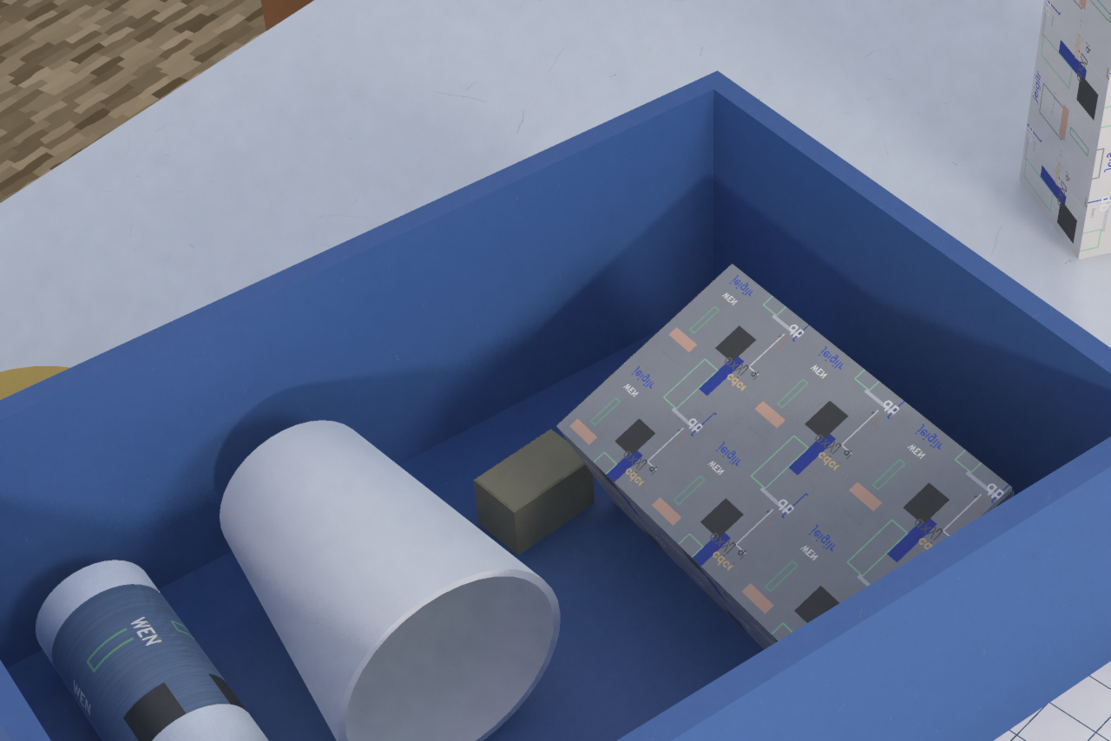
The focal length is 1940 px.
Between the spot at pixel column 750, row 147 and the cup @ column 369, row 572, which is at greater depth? spot at pixel column 750, row 147
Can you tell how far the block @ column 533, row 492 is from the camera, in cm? 76
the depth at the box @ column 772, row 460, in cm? 70
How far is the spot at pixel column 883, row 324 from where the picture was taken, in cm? 77
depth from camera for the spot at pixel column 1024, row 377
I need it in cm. 71
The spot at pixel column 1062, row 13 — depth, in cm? 86
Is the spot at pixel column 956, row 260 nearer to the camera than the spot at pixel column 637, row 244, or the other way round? spot at pixel column 956, row 260
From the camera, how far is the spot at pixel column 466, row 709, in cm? 71
